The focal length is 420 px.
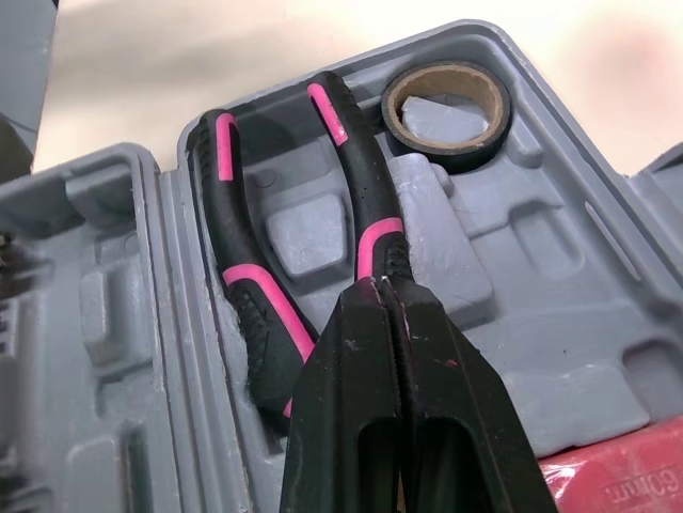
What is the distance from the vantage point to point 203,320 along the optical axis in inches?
4.55

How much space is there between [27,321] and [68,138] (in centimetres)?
8.2

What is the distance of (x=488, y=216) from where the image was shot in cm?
12.6

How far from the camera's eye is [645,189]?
112 mm

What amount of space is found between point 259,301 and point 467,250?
58 mm

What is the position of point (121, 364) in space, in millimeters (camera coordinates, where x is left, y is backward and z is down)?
(65, -121, 31)

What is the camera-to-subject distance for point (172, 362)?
0.108 m

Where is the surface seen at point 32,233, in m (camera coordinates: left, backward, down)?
(0.114, -0.151, -0.009)

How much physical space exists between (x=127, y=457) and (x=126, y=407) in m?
0.014

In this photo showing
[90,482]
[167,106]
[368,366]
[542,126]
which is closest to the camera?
[368,366]

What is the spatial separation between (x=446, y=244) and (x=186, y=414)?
3.18 inches

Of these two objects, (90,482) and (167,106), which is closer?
(90,482)

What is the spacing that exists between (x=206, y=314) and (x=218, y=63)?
118 millimetres

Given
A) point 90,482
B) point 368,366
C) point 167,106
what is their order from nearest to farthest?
point 368,366
point 90,482
point 167,106

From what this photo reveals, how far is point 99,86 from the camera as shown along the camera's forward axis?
0.185 meters

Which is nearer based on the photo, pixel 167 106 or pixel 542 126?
pixel 542 126

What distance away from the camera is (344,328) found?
2.77 inches

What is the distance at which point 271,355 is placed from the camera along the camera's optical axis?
0.343 feet

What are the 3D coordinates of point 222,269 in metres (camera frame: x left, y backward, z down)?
(0.035, -0.118, 0.004)

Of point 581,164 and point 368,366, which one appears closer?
point 368,366

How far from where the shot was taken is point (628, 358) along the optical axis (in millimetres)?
103

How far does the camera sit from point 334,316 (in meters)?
0.079

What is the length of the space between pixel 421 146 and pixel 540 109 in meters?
0.039
